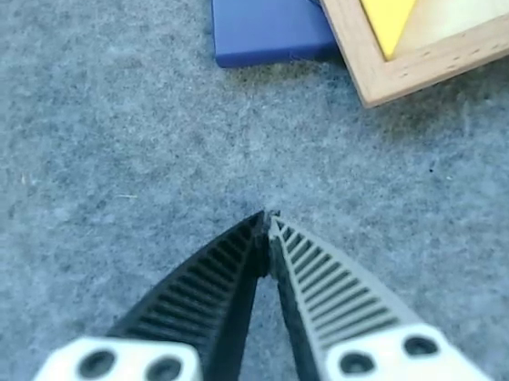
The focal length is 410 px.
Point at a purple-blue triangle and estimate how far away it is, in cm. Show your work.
Pixel: (266, 22)
Edges: (212, 6), (310, 0)
Span in the image = √((310 − 212)² + (6 − 0)²) = 98 px
Real span ≈ 3.1 cm
Depth = focal length × real span / span in the image = 410 × 3.1 / 98 = 13.0 cm
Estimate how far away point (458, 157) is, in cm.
12.5
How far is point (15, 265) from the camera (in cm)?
15.1
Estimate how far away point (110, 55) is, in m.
0.149
